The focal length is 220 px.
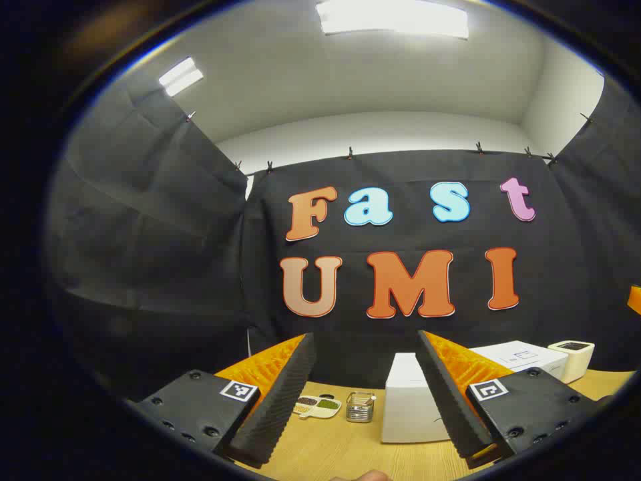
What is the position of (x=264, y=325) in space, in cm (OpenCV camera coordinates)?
(-31.8, 50.4, 103.4)

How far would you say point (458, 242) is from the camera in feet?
2.503

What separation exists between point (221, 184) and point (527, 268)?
158.7 centimetres

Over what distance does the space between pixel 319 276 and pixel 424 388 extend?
2.380 feet

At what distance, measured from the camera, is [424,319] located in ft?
2.332

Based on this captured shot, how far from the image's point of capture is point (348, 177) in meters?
1.160

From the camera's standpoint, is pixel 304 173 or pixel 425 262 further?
pixel 304 173

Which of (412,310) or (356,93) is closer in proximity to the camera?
(412,310)

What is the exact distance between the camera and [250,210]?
125.0 cm

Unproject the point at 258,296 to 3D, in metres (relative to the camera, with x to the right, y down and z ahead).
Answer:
(-0.338, 0.333, 1.073)

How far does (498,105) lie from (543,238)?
6.353 ft

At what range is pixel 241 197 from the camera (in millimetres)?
1266

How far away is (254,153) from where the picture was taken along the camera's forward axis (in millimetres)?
2368

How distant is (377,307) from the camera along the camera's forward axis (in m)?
0.806

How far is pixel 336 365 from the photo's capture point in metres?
0.797

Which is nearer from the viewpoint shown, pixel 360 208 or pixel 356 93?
pixel 360 208

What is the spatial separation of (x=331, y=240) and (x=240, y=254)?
0.519m
